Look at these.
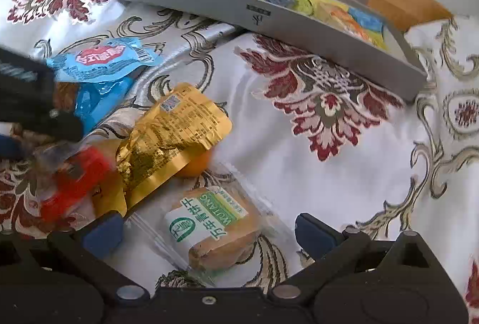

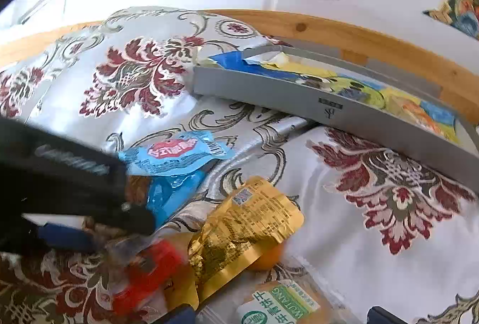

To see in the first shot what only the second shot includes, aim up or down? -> Up
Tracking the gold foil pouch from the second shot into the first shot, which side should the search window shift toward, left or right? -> Left
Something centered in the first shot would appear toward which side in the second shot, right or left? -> Right
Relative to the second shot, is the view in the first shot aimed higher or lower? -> Lower
